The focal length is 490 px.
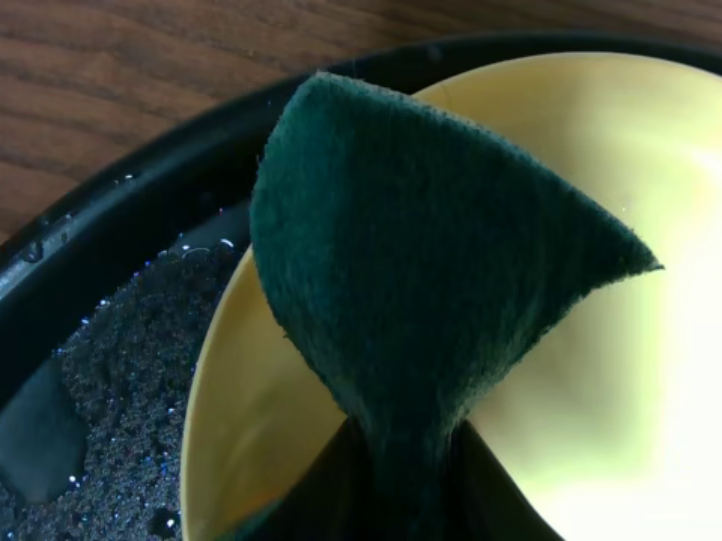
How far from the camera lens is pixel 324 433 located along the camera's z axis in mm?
120

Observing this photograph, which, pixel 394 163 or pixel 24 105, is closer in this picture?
pixel 394 163

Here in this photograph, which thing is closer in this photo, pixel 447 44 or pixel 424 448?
pixel 424 448

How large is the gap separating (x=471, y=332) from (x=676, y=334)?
8.3 cm

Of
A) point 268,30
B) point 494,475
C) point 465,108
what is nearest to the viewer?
point 494,475

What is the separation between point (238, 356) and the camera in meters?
0.117

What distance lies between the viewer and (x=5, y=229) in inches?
4.97

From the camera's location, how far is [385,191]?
0.074 meters

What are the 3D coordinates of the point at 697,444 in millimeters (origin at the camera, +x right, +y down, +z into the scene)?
(90, 47, 122)

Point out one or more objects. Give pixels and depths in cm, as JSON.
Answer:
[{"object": "sponge", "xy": [418, 257], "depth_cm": 7.4}, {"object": "yellow plate", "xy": [718, 301], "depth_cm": 12.3}]

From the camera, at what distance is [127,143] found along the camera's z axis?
12.8 cm

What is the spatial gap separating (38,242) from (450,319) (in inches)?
3.39

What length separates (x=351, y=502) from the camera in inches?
2.75

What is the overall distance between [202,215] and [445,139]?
69 mm

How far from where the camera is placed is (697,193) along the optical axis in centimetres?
12.2

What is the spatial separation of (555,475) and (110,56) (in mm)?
156

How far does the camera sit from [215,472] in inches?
4.53

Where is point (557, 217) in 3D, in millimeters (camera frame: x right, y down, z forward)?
(31, -8, 74)
